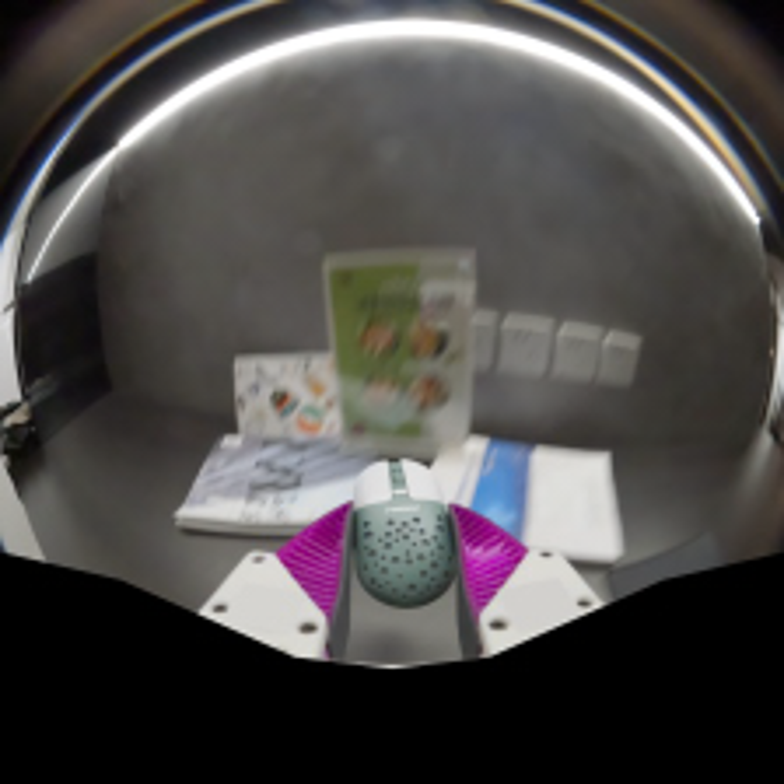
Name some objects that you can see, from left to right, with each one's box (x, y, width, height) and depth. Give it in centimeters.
- gray and white magazine: [175, 434, 199, 102]; 40.6 cm
- white patterned card: [234, 354, 106, 84]; 53.7 cm
- blue and white book: [434, 434, 189, 130]; 36.4 cm
- white wall socket: [472, 308, 28, 63]; 48.1 cm
- white wall socket: [497, 312, 59, 66]; 47.9 cm
- white wall socket: [553, 322, 53, 60]; 46.4 cm
- white wall socket: [598, 329, 46, 59]; 45.1 cm

